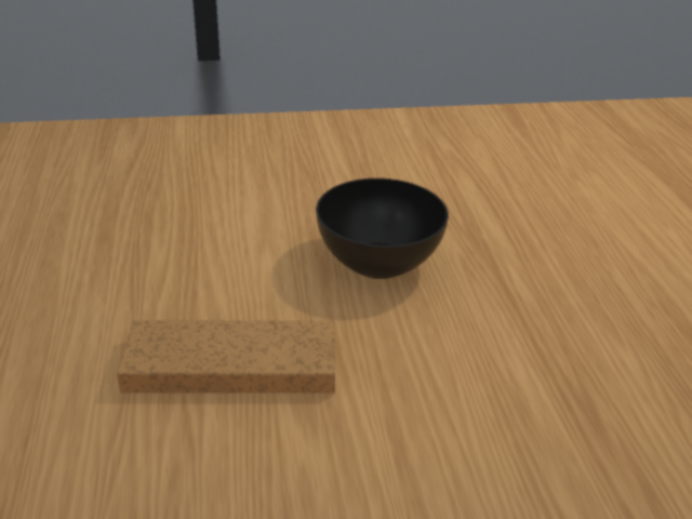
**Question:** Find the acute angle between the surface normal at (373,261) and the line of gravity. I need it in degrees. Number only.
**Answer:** 73

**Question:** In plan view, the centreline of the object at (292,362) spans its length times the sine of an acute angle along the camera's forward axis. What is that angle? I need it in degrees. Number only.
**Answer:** 2

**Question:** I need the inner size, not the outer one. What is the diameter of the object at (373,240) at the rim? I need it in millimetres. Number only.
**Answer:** 93

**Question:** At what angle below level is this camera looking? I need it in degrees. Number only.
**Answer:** 35

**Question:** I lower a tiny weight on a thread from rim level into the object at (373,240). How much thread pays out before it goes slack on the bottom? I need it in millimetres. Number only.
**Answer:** 44

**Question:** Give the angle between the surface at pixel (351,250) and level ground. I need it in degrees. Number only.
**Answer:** 81

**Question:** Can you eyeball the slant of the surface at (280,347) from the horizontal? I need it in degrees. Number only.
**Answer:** 0

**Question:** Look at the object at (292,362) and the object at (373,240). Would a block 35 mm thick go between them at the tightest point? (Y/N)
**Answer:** Y

